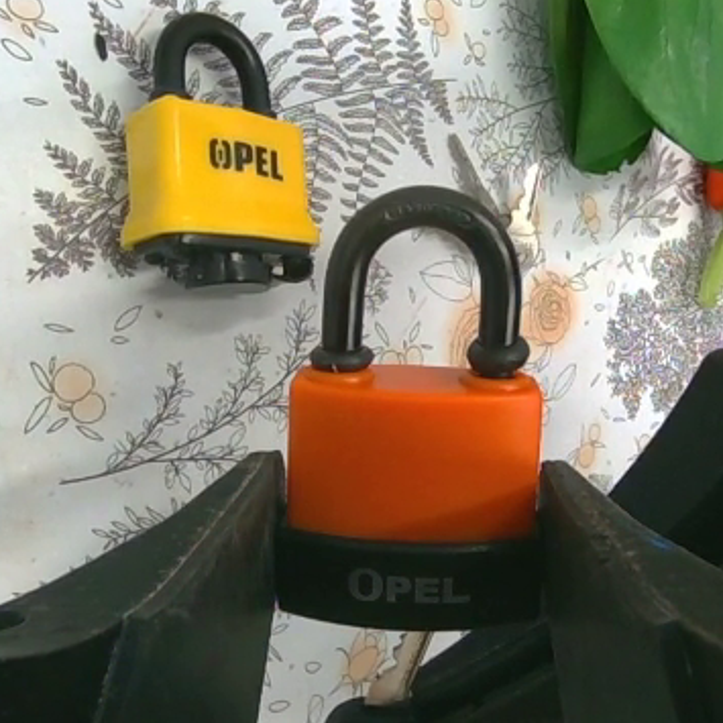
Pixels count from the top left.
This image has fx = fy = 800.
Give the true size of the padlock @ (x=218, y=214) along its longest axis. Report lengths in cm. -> 7.2 cm
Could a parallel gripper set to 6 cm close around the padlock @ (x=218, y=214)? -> yes
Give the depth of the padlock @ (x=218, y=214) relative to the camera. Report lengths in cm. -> 19.3 cm
